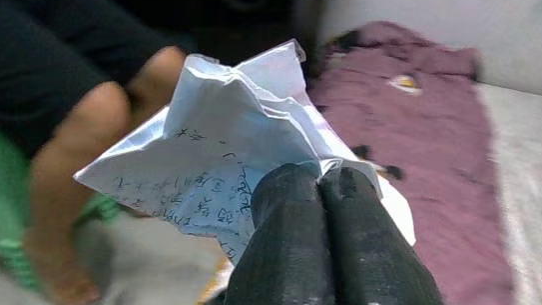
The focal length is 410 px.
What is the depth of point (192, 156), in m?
0.106
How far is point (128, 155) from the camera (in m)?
0.098
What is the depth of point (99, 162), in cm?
9.9
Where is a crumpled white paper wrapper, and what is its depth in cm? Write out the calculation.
Location: (221, 154)
Opposite edges: (76, 173), (344, 143)
Apparent size = √((344 - 76)² + (173 - 143)²) = 270 px
Real size ≈ 6.9 cm
Depth = focal length × real size / apparent size = 410 × 6.9 / 270 = 10.5 cm
